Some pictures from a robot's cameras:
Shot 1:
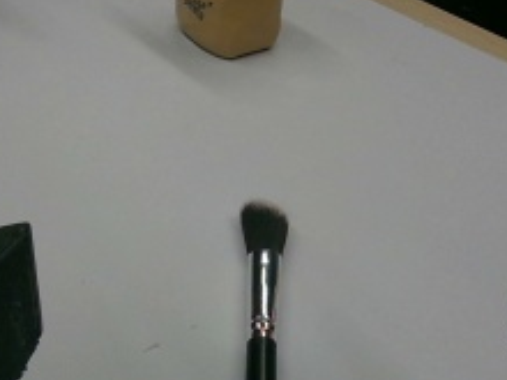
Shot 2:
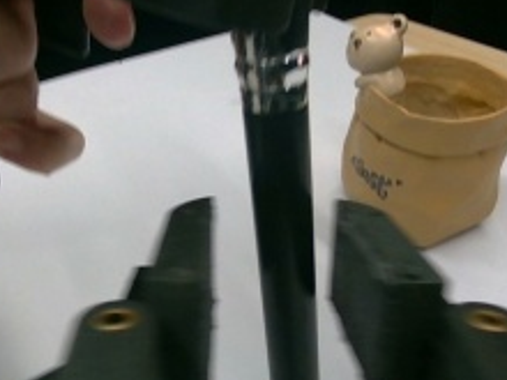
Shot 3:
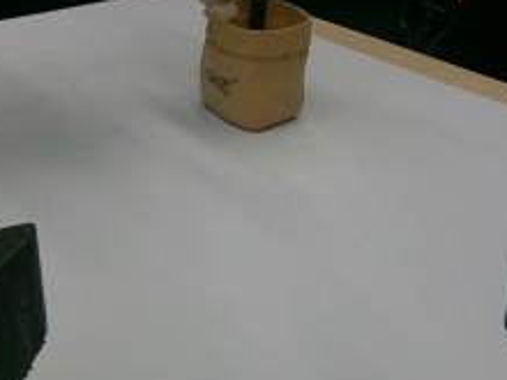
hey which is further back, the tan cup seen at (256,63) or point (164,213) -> The tan cup seen at (256,63).
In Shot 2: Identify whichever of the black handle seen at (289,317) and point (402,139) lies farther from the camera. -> Point (402,139).
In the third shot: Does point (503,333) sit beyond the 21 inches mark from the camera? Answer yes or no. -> No.
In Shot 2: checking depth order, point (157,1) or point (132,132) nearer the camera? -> Point (157,1).
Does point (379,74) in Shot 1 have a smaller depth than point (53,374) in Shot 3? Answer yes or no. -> No.
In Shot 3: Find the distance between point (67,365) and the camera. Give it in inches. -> 8.1 inches.
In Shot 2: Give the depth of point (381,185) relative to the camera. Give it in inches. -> 10.1 inches.
